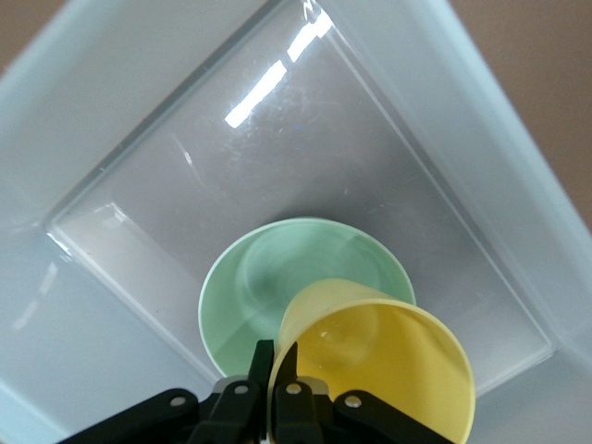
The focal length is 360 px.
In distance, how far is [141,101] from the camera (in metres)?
0.19

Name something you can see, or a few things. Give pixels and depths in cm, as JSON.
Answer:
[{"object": "bowl", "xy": [264, 287], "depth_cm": 23.3}, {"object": "cup", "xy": [388, 370], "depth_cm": 19.2}]

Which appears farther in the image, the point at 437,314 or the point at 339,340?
the point at 437,314

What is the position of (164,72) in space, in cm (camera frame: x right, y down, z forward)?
(-6.7, -7.6, 17.7)

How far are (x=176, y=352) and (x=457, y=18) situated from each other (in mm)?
279

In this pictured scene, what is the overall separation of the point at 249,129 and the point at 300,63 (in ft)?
0.15

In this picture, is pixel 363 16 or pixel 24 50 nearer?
pixel 363 16

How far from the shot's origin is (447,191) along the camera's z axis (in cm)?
22.1

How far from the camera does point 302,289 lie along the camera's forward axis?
22.6 centimetres

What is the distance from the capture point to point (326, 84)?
8.03 inches

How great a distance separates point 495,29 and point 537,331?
0.20m

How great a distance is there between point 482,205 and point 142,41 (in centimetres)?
19.7

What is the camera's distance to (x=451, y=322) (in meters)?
0.25

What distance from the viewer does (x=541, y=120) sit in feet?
0.69

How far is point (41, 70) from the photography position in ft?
0.37

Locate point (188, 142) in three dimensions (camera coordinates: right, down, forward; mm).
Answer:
(-67, -50, 215)

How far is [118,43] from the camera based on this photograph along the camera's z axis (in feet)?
0.43

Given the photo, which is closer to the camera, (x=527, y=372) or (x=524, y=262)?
(x=524, y=262)
